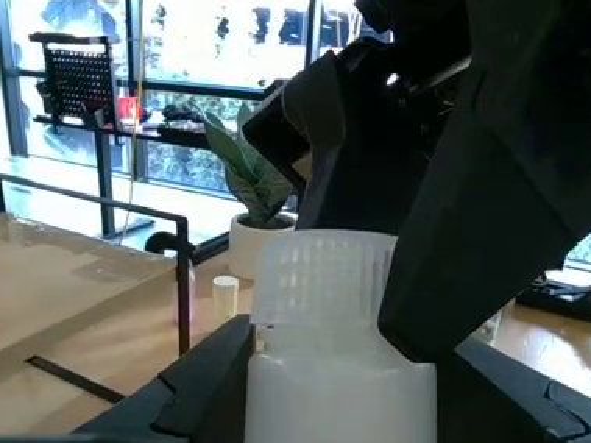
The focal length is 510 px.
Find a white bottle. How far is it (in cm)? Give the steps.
Location: (337, 386)
Opposite edges: (248, 382), (435, 382)
Apparent size = 435 - 248 = 187 px
Real size ≈ 3.2 cm
Depth = focal length · real size / apparent size = 510 · 3.2 / 187 = 8.7 cm
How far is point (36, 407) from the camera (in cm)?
42.1
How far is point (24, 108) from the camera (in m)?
4.453
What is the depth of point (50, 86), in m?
2.503
